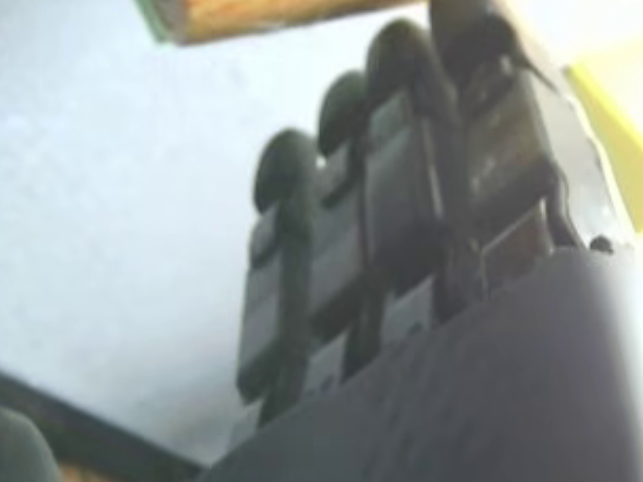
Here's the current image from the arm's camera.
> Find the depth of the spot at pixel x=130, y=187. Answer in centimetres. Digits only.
30.4
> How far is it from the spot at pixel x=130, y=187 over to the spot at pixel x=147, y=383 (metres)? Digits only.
0.181
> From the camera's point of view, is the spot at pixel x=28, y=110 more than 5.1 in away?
Yes
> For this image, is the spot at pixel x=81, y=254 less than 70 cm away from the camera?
Yes
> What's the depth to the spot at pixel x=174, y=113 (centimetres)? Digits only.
28.4
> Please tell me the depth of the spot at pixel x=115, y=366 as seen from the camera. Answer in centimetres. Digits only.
41.1
